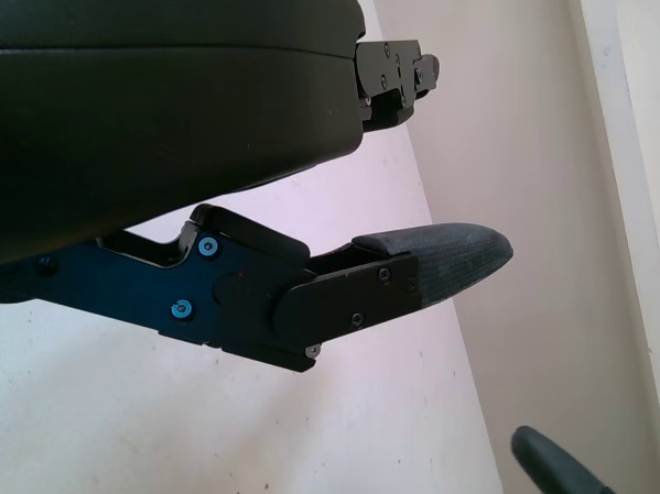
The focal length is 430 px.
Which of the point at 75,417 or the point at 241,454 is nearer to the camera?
the point at 75,417

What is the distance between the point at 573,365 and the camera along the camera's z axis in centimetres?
68.9

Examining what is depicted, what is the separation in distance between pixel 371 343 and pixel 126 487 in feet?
0.888

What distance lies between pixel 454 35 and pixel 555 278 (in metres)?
0.389

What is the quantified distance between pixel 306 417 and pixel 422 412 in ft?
0.783

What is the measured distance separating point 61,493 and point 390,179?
1.565 feet

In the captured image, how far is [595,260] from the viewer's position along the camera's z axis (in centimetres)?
63.0

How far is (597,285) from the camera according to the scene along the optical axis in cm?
64.0

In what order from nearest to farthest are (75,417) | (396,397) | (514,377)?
(75,417) → (396,397) → (514,377)

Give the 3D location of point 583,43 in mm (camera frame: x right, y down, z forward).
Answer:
(326, -263, 553)

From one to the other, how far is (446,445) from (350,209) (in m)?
0.342

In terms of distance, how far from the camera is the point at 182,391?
23.3cm

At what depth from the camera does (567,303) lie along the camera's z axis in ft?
2.175

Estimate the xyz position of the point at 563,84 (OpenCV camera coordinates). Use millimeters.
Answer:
(313, -219, 577)

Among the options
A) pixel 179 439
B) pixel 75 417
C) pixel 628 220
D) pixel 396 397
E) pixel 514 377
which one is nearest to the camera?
pixel 75 417

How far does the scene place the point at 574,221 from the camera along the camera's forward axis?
62.4 centimetres

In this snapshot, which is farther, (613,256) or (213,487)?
(613,256)

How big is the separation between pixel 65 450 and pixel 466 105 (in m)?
0.618

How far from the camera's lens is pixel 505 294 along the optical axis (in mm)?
693

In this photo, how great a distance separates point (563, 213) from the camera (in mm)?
626

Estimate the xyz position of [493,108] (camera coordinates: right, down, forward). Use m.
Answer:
(0.233, -0.199, 0.616)

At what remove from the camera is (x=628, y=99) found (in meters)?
0.529

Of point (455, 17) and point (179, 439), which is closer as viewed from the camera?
point (179, 439)
